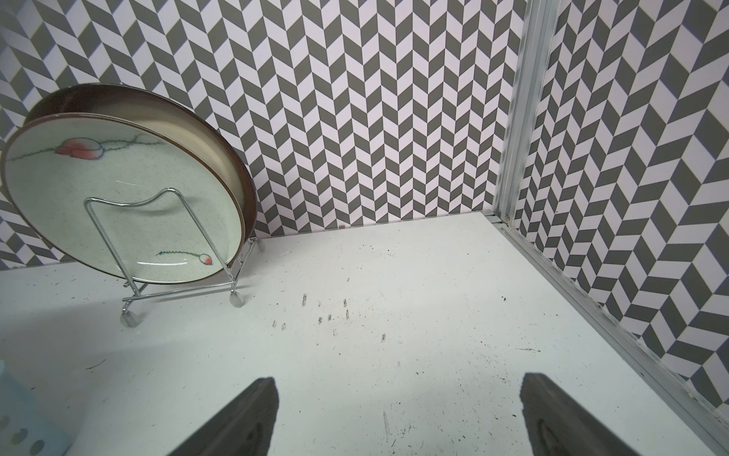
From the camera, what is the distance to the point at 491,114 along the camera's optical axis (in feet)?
1.463

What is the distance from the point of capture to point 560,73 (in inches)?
14.29

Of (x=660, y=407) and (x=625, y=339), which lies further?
(x=625, y=339)

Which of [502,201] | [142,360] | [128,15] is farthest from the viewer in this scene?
[502,201]

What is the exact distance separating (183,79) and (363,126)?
0.263m

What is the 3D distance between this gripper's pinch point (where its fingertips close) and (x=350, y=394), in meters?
0.155

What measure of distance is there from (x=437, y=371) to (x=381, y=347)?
58mm

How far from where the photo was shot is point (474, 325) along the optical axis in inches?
11.18

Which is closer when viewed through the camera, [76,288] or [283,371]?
[283,371]

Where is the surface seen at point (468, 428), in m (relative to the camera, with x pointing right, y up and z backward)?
(0.074, -0.142, -0.199)

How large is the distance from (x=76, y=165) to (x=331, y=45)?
0.311m

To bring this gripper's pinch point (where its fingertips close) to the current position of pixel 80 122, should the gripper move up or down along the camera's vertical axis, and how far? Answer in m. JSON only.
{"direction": "up", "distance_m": 0.135}

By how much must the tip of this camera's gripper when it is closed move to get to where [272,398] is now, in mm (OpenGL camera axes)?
(-41, -3, 4)

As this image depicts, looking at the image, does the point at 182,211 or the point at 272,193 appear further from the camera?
the point at 272,193

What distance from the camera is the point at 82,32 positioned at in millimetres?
321

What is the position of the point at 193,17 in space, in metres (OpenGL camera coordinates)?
(-0.233, 0.261, -0.329)

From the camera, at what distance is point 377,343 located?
26.7cm

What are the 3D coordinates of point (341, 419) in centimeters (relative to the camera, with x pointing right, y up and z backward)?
(-2.6, -14.1, -20.7)

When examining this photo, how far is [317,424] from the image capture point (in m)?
0.204

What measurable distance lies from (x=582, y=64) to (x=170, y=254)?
1.817 feet

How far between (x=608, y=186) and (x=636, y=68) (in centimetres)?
11.8

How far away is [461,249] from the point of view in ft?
1.343

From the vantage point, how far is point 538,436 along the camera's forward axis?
0.079 m

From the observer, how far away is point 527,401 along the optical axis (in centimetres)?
8.6

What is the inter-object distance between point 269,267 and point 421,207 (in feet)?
0.990

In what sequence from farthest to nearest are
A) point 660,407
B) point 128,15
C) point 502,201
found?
point 502,201, point 128,15, point 660,407

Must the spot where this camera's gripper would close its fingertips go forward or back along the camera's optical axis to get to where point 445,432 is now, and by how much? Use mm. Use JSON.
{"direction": "forward", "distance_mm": 103}
